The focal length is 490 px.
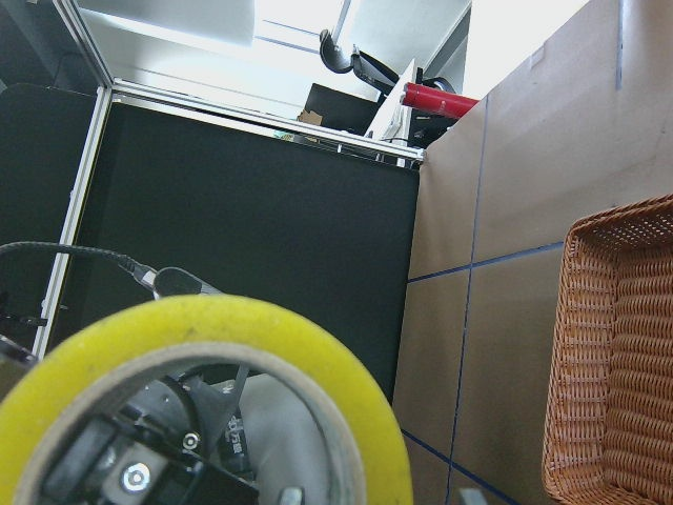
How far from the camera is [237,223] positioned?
135.9 centimetres

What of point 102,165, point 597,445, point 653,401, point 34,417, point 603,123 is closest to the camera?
point 34,417

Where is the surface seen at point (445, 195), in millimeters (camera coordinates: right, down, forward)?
(279, -145, 1264)

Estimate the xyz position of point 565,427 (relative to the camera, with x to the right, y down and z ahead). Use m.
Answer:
(0.276, 0.214, 0.589)

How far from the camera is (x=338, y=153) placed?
1.459m

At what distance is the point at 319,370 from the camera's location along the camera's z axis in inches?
5.42

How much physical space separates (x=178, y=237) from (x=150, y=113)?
1.188 feet

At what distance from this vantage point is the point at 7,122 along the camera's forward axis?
1255mm

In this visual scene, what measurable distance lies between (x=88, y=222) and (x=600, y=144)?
118.2 cm

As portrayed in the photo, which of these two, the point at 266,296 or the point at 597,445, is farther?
the point at 266,296

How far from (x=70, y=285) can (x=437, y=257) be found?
93.3 centimetres

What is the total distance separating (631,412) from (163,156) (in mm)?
1223

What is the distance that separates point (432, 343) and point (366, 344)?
0.861ft

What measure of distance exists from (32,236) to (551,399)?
122.6cm

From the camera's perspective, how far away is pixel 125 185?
1.310 metres

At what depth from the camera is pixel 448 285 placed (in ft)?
3.736

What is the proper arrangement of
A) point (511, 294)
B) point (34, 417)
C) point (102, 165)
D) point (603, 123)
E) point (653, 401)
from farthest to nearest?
point (102, 165) > point (511, 294) > point (603, 123) > point (653, 401) > point (34, 417)

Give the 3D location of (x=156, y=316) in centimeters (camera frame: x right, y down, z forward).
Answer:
(-5.2, 1.9, 13.8)

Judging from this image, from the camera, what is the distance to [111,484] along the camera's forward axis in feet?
0.511

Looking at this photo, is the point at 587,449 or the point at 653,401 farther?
the point at 587,449

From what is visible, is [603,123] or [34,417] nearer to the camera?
[34,417]

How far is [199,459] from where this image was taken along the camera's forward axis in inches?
7.29

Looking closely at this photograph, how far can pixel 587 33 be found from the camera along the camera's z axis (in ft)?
2.549
